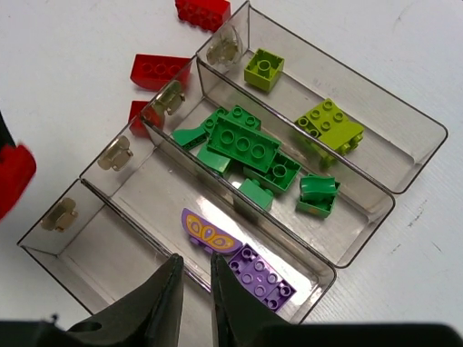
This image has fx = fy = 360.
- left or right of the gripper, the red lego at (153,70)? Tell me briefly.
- Left for the red lego at (153,70).
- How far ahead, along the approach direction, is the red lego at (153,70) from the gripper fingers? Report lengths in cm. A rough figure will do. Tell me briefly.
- Approx. 30 cm.
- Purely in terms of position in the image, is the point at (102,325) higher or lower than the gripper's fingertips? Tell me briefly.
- In the image, the point at (102,325) appears lower than the gripper's fingertips.
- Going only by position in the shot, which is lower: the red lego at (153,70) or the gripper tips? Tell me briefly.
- The gripper tips are lower in the shot.
